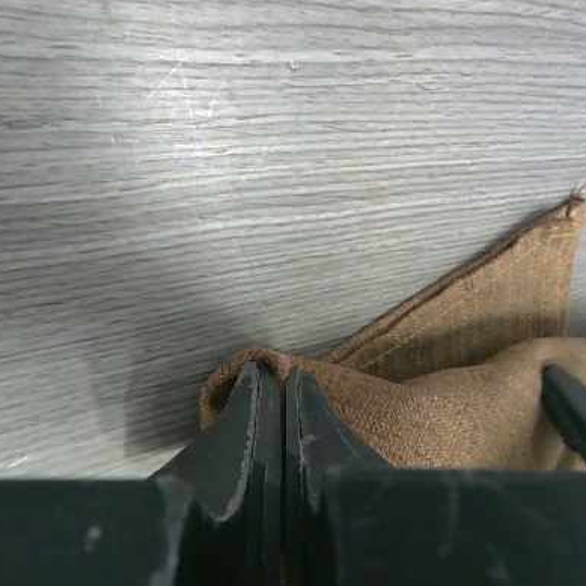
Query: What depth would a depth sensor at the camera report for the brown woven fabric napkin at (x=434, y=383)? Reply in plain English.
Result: As far as I can tell, the brown woven fabric napkin at (x=434, y=383) is 178mm from the camera.
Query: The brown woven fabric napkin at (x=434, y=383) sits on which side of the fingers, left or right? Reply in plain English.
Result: To line up with the brown woven fabric napkin at (x=434, y=383), the gripper must shift right.
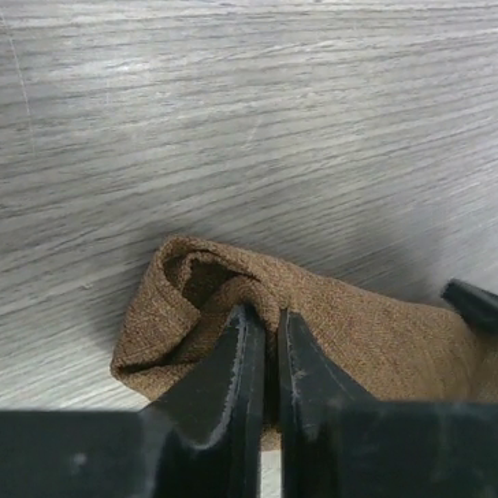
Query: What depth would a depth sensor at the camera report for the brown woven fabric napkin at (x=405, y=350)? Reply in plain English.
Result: As far as I can tell, the brown woven fabric napkin at (x=405, y=350) is 186mm from the camera.
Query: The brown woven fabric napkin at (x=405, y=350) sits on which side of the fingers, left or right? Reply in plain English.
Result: To line up with the brown woven fabric napkin at (x=405, y=350), the gripper must shift right.
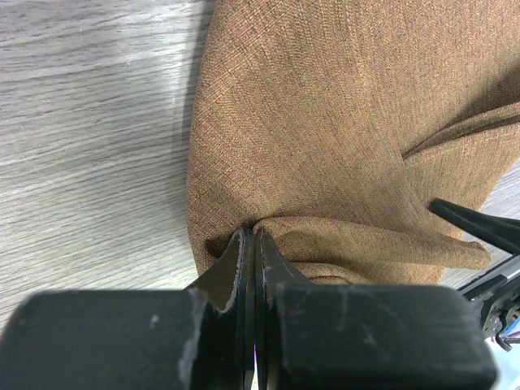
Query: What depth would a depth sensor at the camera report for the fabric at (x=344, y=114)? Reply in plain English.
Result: As far as I can tell, the fabric at (x=344, y=114) is 167mm from the camera.
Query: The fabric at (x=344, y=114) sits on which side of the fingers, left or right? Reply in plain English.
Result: To line up with the fabric at (x=344, y=114), the gripper must shift right.
